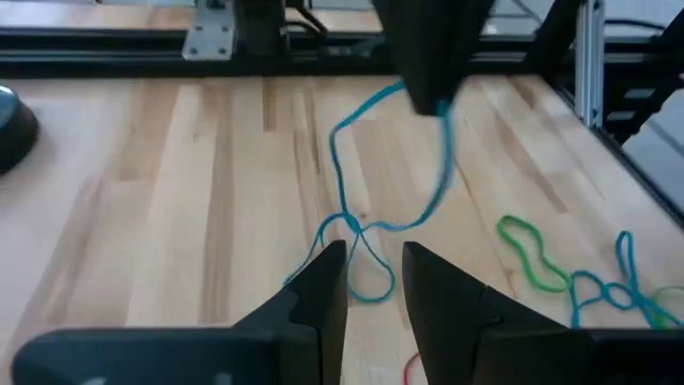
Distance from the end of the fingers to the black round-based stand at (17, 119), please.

Looks like 13.5 in.

